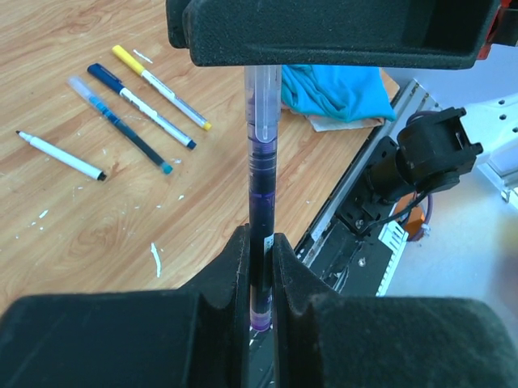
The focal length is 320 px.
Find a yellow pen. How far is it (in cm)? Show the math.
Location: (119, 52)
Opposite edges: (113, 47), (209, 129)
Size in pixels = √((209 - 113)² + (129 - 47)²) = 126 px
Actual size ≈ 14.3 cm
Depth = focal length · actual size / size in pixels = 320 · 14.3 / 126 = 36.3 cm
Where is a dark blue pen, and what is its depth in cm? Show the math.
Location: (76, 82)
Opposite edges: (71, 77), (168, 173)
Size in pixels = √((168 - 71)² + (173 - 77)²) = 136 px
Actual size ≈ 14.4 cm
Depth = focal length · actual size / size in pixels = 320 · 14.4 / 136 = 33.9 cm
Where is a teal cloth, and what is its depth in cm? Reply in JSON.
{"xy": [344, 93], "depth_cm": 47.9}
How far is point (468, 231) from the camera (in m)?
0.545
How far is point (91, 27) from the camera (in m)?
0.367
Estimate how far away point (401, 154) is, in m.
0.413
